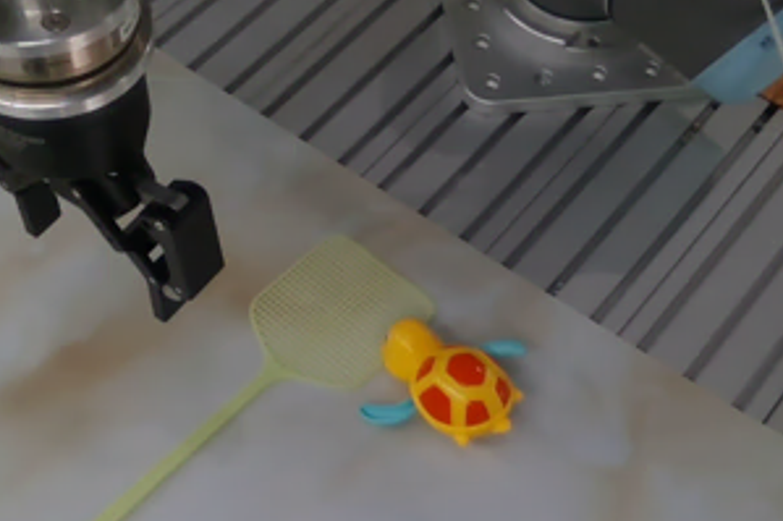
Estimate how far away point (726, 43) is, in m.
0.866
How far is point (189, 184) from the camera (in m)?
0.545
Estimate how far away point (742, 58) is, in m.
0.861
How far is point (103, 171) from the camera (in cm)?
54.5
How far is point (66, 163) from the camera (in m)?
0.523
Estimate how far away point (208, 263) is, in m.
0.584
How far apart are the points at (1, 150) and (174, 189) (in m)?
0.077
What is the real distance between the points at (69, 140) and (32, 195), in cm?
13.1
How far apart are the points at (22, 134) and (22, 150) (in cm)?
1.1
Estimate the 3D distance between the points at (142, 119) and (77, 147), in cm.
3.6
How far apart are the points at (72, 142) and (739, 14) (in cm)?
53.9
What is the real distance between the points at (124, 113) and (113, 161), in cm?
2.4
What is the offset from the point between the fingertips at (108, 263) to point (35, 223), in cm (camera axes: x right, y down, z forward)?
-4.0, -2.1, 0.2
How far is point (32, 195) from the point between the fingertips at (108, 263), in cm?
5.3
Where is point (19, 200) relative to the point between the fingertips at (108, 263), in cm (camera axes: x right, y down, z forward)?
-4.3, -3.1, -1.7
